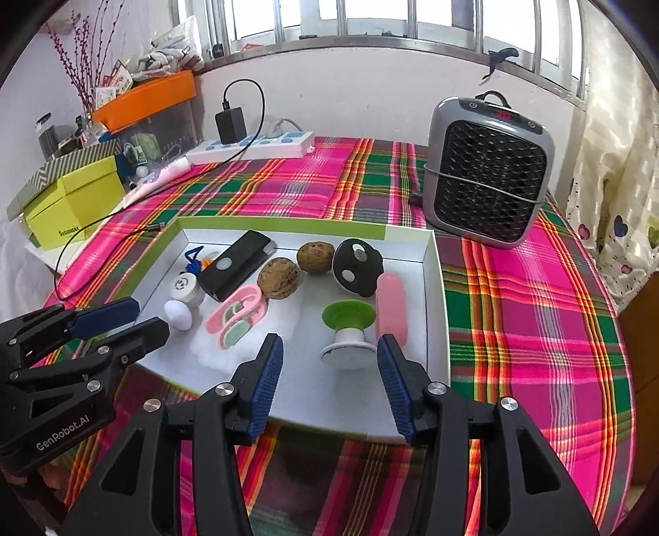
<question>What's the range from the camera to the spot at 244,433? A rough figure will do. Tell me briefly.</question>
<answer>The camera is separated from the spot at 244,433 by 0.06 metres.</answer>
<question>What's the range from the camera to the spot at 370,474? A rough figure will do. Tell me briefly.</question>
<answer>The camera is separated from the spot at 370,474 by 0.11 metres.</answer>
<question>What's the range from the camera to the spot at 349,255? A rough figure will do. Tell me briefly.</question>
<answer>The camera is separated from the spot at 349,255 by 0.18 metres.</answer>
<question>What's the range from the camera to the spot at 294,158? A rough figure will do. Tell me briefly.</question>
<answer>The camera is separated from the spot at 294,158 by 0.38 metres.</answer>
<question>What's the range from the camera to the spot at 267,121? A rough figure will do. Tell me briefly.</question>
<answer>The camera is separated from the spot at 267,121 by 0.51 metres.</answer>
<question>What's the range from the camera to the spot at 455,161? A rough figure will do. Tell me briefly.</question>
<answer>The camera is separated from the spot at 455,161 by 0.18 metres.</answer>
